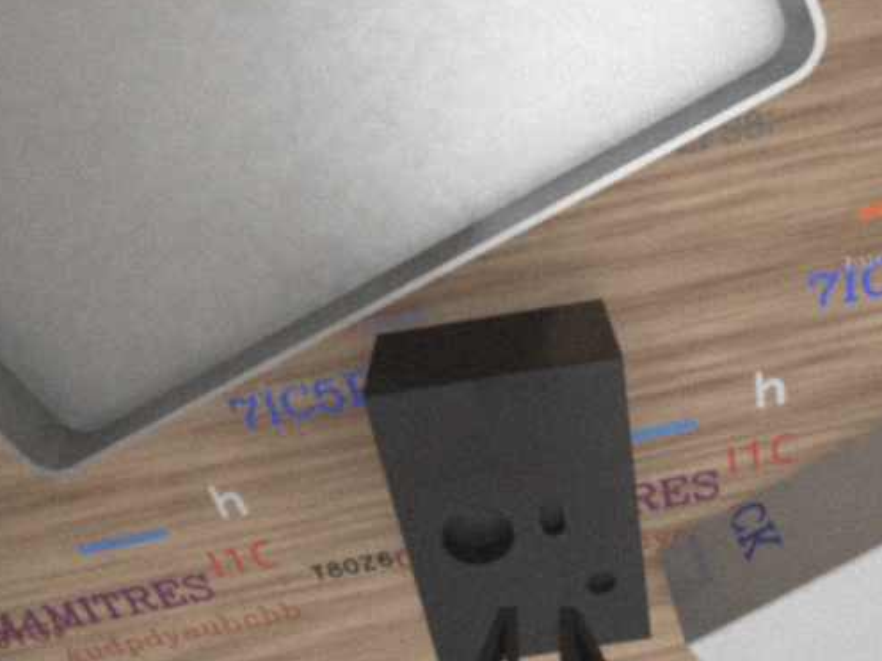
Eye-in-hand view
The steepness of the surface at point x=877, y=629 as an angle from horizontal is 0°.
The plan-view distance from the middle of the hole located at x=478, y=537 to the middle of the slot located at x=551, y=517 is 1 in.
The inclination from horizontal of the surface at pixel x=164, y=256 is 0°.
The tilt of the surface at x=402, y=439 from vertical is 90°.
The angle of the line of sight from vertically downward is 27°.
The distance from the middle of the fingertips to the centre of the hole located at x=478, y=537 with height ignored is 1 in.
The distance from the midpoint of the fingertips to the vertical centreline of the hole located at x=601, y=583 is 2 in.
